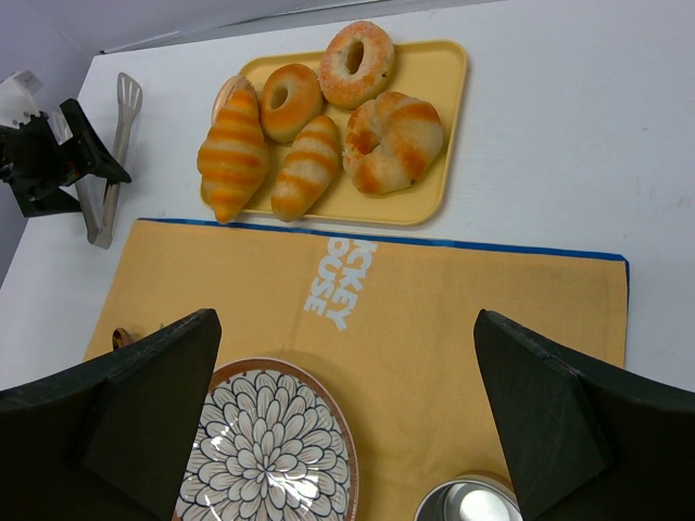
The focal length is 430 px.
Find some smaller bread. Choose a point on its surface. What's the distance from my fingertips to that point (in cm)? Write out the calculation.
Where the fingertips would meet: at (343, 318), depth ~ 14.9 cm
Smaller bread: at (312, 163), depth ~ 44.7 cm
Forward = object depth - fingertip depth = 44.7 - 14.9 = 29.8 cm
Right of the fingertips ~ -3.3 cm
Down from the fingertips ~ -12.0 cm
Total distance = sqrt(forward**2 + right**2 + down**2) = sqrt(29.8**2 + (-3.3)**2 + (-12.0)**2) = 32.3 cm
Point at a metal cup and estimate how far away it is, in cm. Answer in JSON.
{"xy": [479, 496], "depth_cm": 31.9}
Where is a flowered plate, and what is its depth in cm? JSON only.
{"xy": [274, 458], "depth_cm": 39.9}
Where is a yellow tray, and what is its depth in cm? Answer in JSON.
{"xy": [430, 67], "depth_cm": 47.4}
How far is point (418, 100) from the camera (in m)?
0.42
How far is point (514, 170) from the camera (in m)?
0.40
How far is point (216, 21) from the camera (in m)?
0.65
